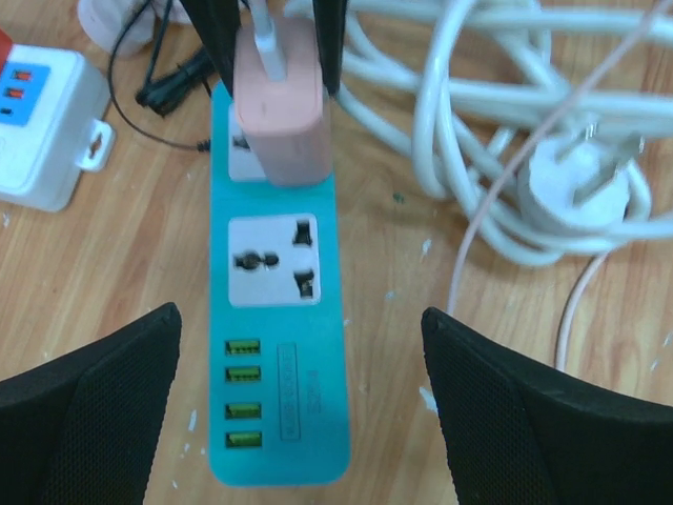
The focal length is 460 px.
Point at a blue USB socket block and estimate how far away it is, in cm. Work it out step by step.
Location: (279, 400)
Edge pixels: (210, 286), (341, 286)
Span in the image = 341 - 210 = 131 px
Actual span: about 4.9 cm
Depth = focal length * actual span / span in the image = 460 * 4.9 / 131 = 17.2 cm
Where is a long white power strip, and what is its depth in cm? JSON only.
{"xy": [41, 141], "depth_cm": 21.2}
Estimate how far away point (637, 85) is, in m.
0.194
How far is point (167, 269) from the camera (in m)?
0.216
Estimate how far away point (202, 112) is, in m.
0.234
